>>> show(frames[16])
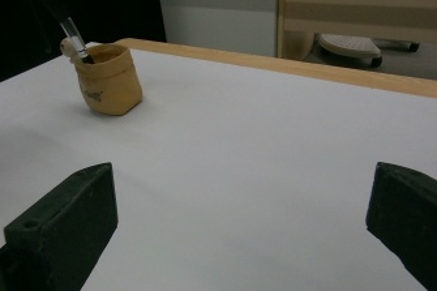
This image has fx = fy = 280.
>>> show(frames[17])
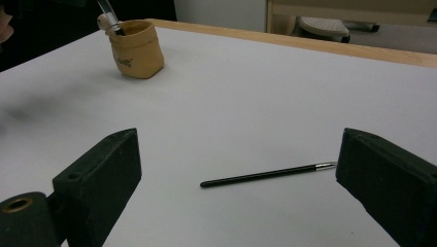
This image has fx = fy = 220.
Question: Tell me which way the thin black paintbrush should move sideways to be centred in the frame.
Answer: left

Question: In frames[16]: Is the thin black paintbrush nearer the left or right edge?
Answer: left

